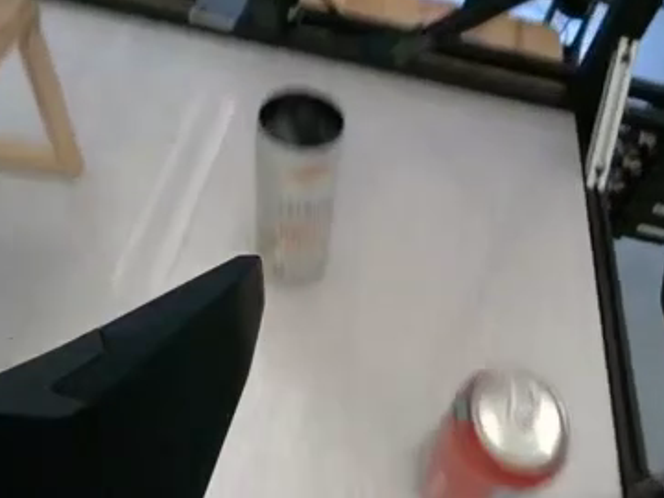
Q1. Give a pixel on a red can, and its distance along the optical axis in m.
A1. [498, 434], 0.305 m

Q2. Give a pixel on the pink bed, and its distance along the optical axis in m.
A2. pink bed not found

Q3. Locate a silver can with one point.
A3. [297, 187]

